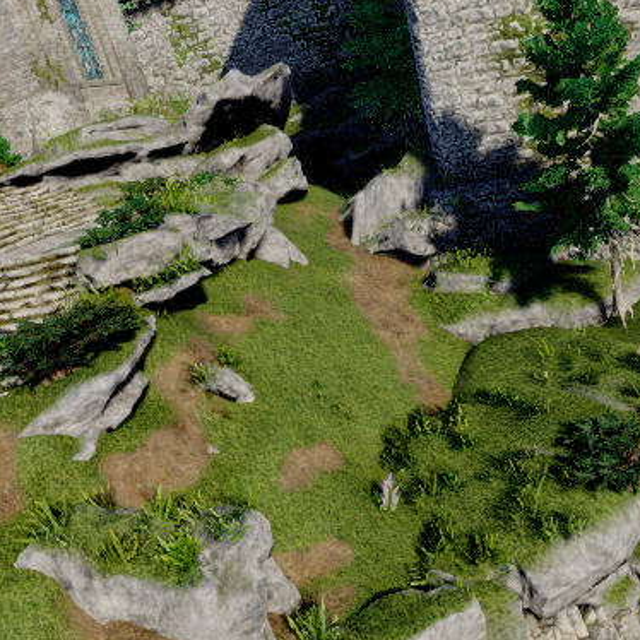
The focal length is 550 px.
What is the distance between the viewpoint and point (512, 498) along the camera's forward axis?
1150 centimetres

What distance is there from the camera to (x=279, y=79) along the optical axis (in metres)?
25.0

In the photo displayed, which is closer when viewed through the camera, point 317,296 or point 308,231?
point 317,296

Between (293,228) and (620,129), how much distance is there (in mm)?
12240

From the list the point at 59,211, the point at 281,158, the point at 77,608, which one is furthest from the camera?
the point at 281,158

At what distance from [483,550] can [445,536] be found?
80cm

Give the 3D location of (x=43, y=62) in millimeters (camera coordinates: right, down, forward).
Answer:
(-10080, -9503, 20503)

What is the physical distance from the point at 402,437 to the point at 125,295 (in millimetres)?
7549

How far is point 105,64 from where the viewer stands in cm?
2322

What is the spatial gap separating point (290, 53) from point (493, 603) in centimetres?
3165

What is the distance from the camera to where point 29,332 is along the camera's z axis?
35.0 feet

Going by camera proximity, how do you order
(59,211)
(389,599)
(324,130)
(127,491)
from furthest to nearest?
(324,130) → (59,211) → (127,491) → (389,599)

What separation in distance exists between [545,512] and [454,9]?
1549 centimetres

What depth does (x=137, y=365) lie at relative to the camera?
39.3 feet

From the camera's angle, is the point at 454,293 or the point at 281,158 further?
the point at 281,158

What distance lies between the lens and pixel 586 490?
37.0 ft

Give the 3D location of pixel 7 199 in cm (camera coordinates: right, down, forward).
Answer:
(-1030, -405, 1879)

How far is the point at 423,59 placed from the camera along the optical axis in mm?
18442

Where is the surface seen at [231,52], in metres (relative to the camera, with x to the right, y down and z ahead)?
(-5.40, -16.77, 34.04)

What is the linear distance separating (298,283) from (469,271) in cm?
579

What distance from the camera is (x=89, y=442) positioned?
33.9 feet

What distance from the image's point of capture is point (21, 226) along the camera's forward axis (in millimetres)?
17676
